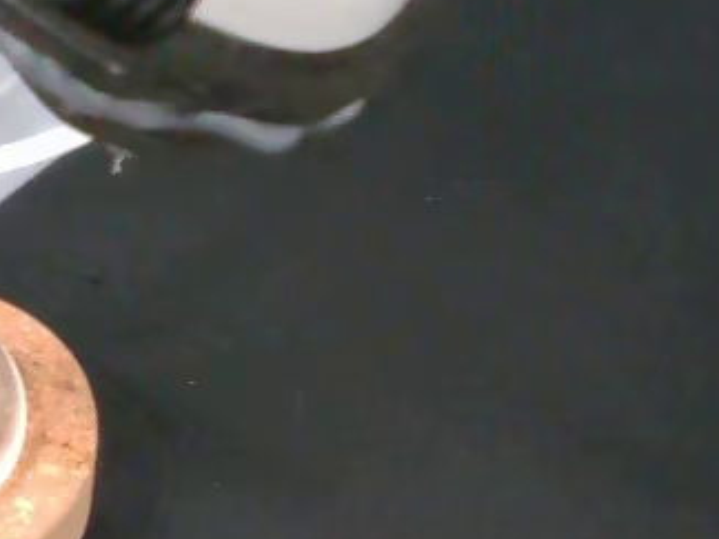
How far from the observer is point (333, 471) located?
1.114 feet

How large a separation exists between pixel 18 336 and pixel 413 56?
0.608ft

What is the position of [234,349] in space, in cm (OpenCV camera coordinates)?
(-3.3, 2.1, 35.7)

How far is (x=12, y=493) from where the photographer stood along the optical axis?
28.3 cm

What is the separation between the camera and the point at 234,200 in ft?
1.27

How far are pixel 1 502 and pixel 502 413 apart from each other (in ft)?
0.45

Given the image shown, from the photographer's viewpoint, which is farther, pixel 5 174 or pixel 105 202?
pixel 105 202

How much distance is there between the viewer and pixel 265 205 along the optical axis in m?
0.39

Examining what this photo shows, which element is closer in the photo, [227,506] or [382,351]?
[227,506]

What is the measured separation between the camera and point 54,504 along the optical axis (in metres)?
0.28

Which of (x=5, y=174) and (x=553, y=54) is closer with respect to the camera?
(x=5, y=174)

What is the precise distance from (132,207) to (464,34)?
139 millimetres

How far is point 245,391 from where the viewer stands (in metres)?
0.35

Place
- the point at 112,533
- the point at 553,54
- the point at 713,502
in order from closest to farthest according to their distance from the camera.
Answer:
the point at 112,533, the point at 713,502, the point at 553,54

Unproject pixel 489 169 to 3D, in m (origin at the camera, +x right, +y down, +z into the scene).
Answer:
(0.040, -0.031, 0.420)

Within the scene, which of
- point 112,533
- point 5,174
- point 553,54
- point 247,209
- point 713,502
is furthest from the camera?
point 553,54

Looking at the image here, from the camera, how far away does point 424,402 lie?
14.12 inches

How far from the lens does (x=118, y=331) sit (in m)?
0.35

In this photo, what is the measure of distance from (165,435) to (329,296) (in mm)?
65

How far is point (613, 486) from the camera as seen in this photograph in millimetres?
355

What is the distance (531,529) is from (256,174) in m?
0.13

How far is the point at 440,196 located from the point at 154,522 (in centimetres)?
13.9

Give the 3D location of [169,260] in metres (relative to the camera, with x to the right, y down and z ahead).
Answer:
(-0.051, -0.002, 0.371)
